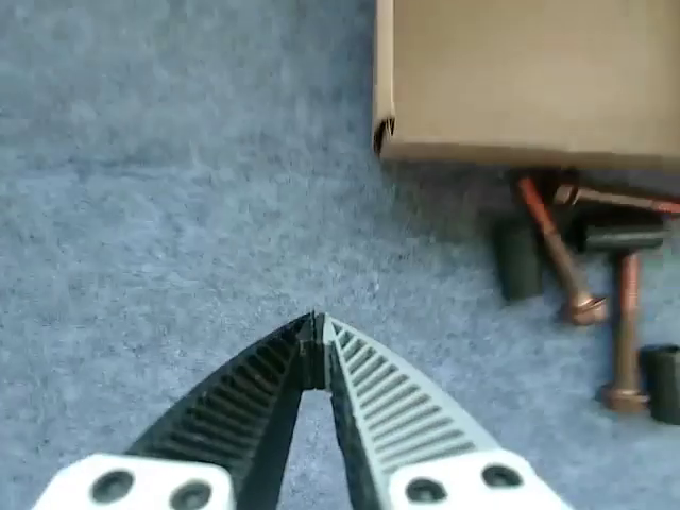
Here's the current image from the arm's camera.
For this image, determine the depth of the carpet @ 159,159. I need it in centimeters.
About 23.2 centimeters.
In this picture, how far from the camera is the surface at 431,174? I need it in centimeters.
The camera is 22.6 centimeters from the surface at 431,174.
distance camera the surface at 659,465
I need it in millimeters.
Depth: 224 millimeters.
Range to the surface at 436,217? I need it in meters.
I'd say 0.226 meters.
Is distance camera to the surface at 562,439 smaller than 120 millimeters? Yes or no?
no
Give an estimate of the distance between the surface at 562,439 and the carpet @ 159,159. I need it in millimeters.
Estimated: 232 millimeters.
